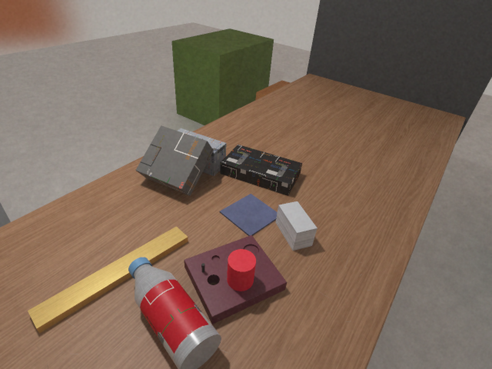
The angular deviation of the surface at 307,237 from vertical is 0 deg.
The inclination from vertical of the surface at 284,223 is 0 deg.
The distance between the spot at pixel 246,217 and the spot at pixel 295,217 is 0.10 meters.
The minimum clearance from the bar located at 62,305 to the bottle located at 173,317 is 0.01 meters.
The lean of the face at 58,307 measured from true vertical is 90 deg.
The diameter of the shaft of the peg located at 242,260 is 0.04 meters.
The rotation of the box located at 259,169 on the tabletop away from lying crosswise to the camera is 24 deg.
